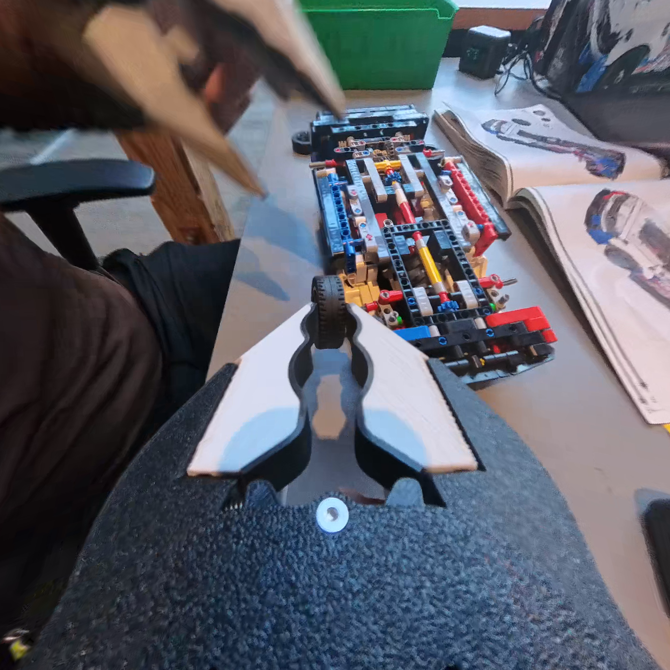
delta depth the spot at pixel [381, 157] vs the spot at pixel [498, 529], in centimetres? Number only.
20.6
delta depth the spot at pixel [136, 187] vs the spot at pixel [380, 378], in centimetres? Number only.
30.9
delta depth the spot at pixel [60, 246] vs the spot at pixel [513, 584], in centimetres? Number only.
40.7
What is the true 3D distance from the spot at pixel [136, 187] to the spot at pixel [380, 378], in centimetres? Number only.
48.2
